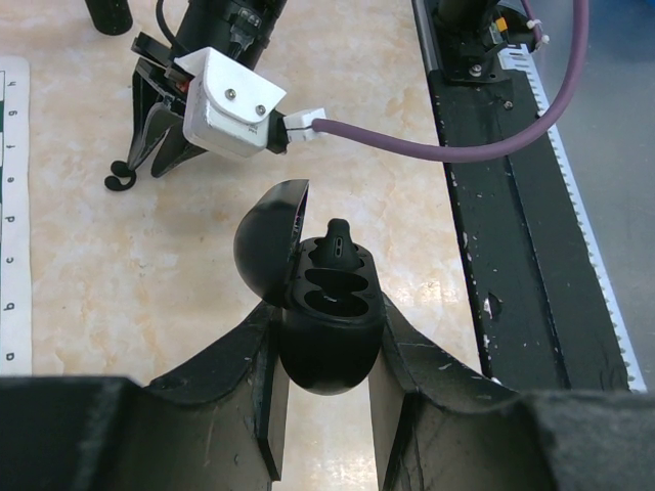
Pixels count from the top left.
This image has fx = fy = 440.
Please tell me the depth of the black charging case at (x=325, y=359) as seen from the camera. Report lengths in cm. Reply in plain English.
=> 9.3cm, roughly.
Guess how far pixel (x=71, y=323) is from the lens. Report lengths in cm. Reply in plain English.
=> Somewhere near 31.9cm.
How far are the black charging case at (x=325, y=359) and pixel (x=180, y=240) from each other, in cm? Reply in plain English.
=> 29.3cm or so.
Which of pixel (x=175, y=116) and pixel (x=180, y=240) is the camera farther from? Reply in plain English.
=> Pixel (x=180, y=240) is more distant.
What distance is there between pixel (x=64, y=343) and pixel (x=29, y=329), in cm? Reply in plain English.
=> It's about 2.7cm.
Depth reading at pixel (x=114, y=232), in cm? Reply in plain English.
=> 35.5cm from the camera.
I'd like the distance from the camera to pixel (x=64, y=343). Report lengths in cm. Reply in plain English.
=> 31.3cm, roughly.
